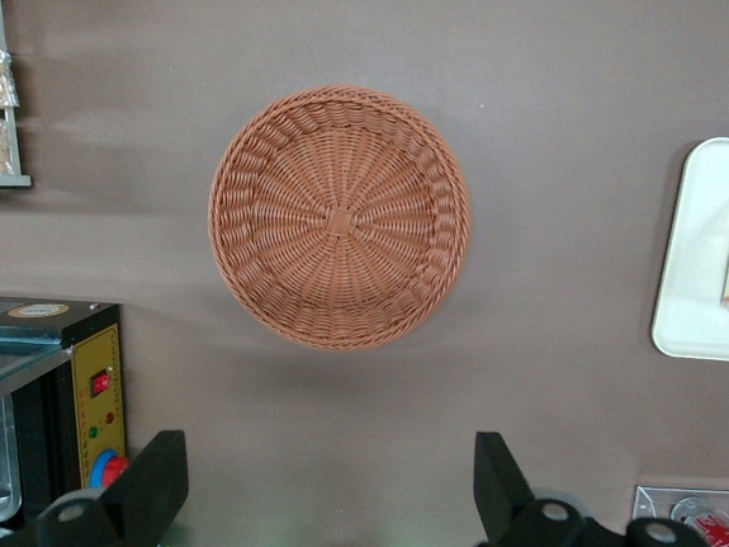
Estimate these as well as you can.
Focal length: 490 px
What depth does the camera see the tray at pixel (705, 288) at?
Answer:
23.4 in from the camera.
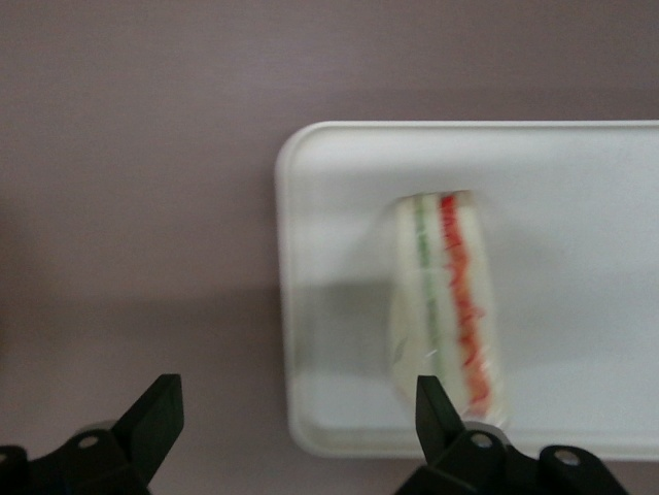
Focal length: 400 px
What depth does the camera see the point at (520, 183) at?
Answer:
10.7 in from the camera.
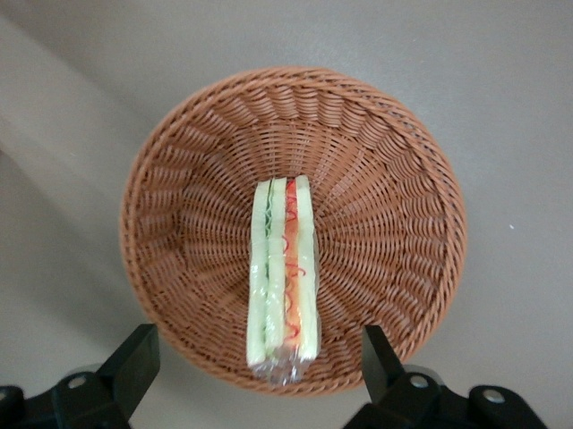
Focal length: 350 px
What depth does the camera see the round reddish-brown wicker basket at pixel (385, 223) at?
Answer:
12.8 in from the camera.
